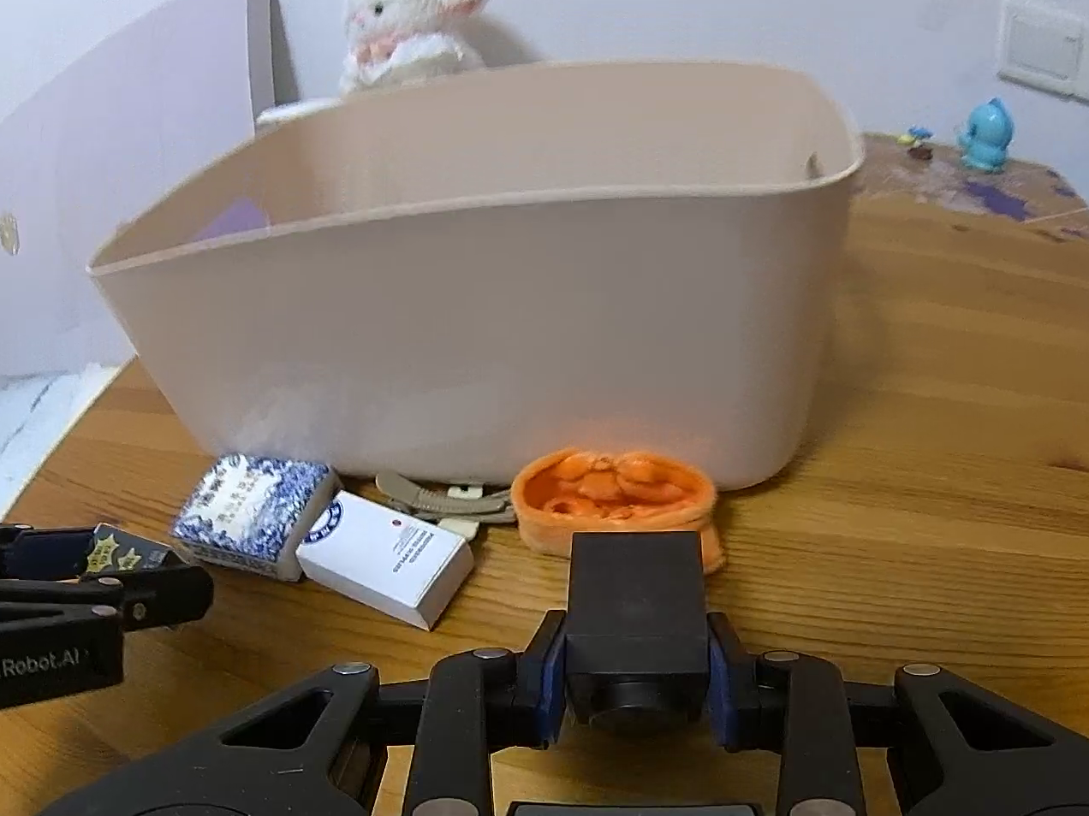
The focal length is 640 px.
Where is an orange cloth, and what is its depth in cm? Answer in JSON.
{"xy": [568, 493], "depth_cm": 20.4}
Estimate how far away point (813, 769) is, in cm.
6.6
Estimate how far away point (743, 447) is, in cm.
20.3
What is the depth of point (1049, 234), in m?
0.390
